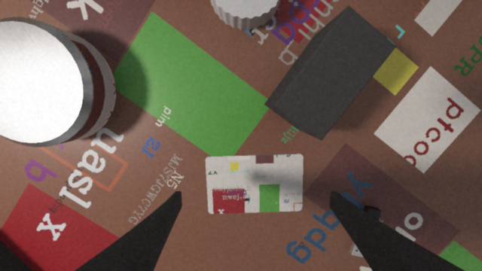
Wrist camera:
How should I move, left or right, to get my gripper in line with the box near (330,74)?
Answer:
Right
Operator question: is the can to the gripper's left in this view?
Answer:
Yes
How much more must the gripper move forward for its fingers to be level with the card? Roughly is fine.
Answer:
51 millimeters
